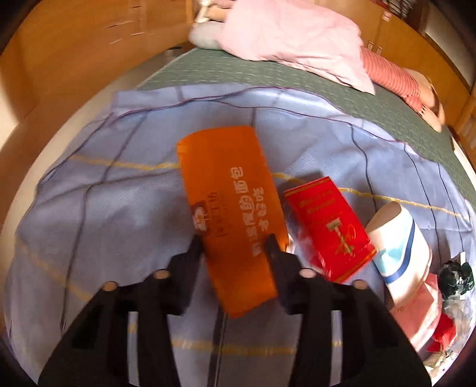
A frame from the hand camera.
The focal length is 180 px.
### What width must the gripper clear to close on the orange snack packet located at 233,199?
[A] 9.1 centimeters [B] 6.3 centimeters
B

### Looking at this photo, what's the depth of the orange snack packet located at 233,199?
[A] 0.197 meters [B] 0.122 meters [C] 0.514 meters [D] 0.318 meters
B

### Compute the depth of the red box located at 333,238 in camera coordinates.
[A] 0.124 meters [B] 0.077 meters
A

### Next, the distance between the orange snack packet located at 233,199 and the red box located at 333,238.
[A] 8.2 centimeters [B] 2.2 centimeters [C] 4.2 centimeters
A

